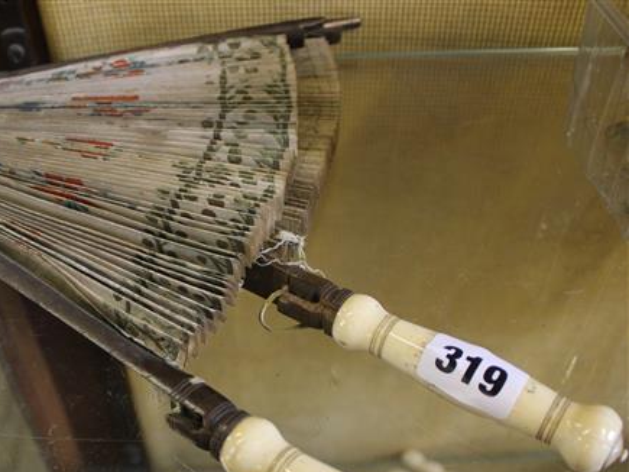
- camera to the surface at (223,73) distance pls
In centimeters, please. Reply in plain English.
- Measured from the camera, the surface at (223,73) is 58.2cm away.
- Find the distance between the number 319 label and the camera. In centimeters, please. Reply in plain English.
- The picture puts the number 319 label at a depth of 44.1cm.
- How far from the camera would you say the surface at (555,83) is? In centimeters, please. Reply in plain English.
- The picture puts the surface at (555,83) at a depth of 64.4cm.
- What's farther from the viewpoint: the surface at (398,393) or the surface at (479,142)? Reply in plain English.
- Looking at the surface at (398,393) and the surface at (479,142), the one further back is the surface at (479,142).
